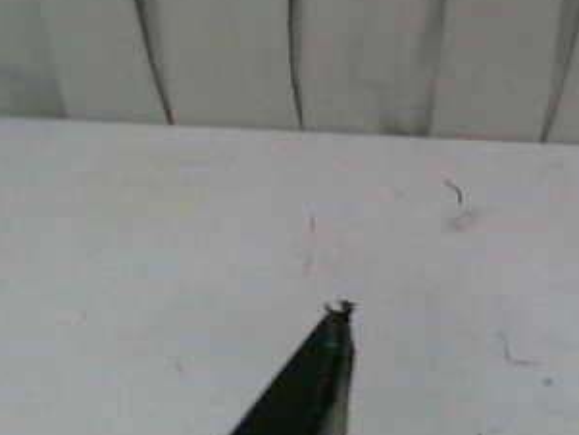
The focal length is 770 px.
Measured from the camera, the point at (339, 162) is 679 millimeters away.
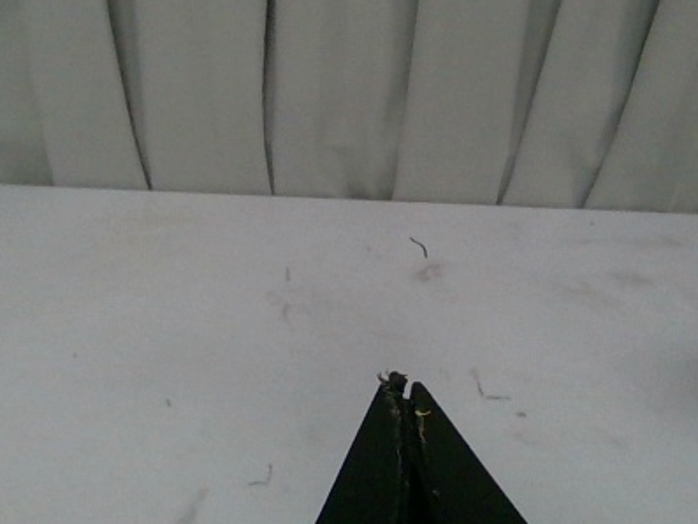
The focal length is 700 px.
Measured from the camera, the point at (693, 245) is 663 millimeters away.
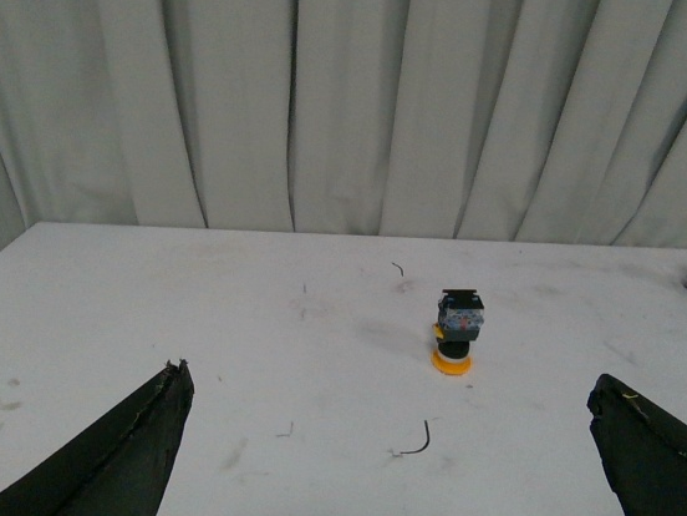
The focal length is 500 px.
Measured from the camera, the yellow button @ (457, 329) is 447 millimeters away.
